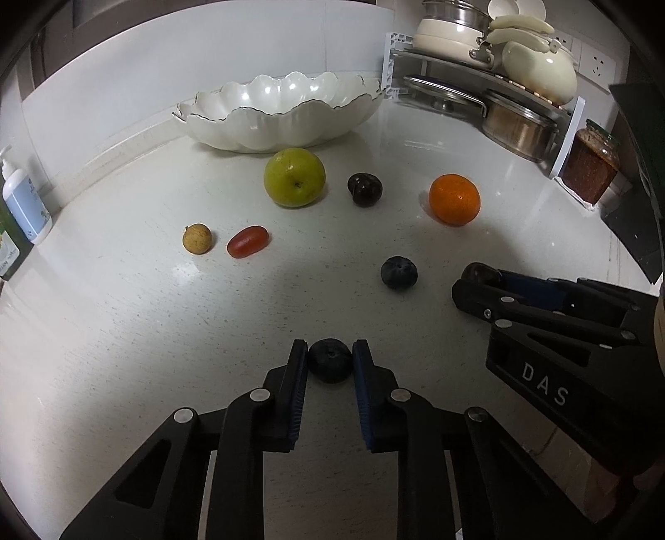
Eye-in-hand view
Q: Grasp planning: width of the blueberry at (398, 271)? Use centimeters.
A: The blueberry at (398, 271): about 2.3 centimeters.
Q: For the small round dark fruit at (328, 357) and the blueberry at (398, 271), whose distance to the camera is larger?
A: My answer is the blueberry.
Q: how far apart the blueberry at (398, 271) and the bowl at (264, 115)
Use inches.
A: About 7.1 inches apart.
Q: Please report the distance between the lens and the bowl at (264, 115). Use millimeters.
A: 189 millimeters from the camera.
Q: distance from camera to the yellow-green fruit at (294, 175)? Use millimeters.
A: Estimated at 173 millimeters.
